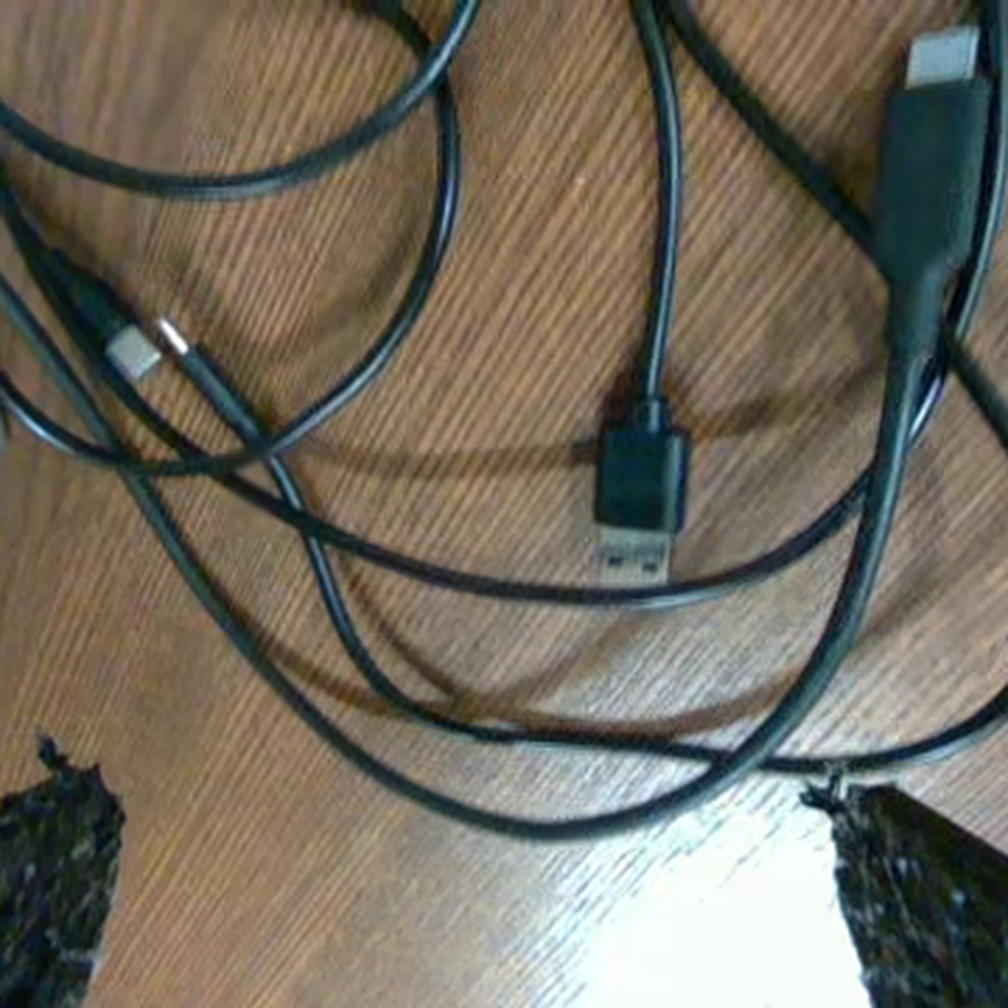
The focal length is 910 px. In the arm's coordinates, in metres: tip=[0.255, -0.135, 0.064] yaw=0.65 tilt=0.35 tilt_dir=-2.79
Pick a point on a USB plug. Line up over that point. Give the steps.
USB plug: pixel (642, 511)
Where the gripper would land: (619, 578)
Offset right in the picture ≈ 0.003 m
Offset up in the picture ≈ 0.014 m
Picture right, in the arm's axes = (cos(yaw), sin(yaw)) = (cos(0.65), sin(0.65)) = (0.796, 0.605)
Picture up, in the arm's axes = (-sin(yaw), cos(yaw)) = (-0.605, 0.796)
Move = offset right × picture right + offset up × picture up = 0.003 × (0.796, 0.605) + 0.014 × (-0.605, 0.796) = (-0.006, 0.013) m
Target = tip + move = (0.255, -0.135) + (-0.006, 0.013) = (0.249, -0.122) m
Distance to move = √((-0.006)² + 0.013²) = 0.014 m
Lined up before moving (within 0.02 m)? 0.014 < 0.02, so yes
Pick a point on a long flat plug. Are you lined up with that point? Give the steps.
Long flat plug: pixel (939, 155)
Where the gripper would land: (619, 578)
Offset right in the picture ≈ 0.039 m
Offset up in the picture ≈ 0.067 m
Picture right, in the arm's axes = (cos(yaw), sin(yaw)) = (cos(0.65), sin(0.65)) = (0.796, 0.605)
Picture up, in the arm's axes = (-sin(yaw), cos(yaw)) = (-0.605, 0.796)
Move = offset right × picture right + offset up × picture up = 0.039 × (0.796, 0.605) + 0.067 × (-0.605, 0.796) = (-0.009, 0.077) m
Target = tip + move = (0.255, -0.135) + (-0.009, 0.077) = (0.246, -0.058) m
Distance to move = √((-0.009)² + 0.077²) = 0.078 m
Lined up (within 0.02 m)? 0.078 ≥ 0.02, so no
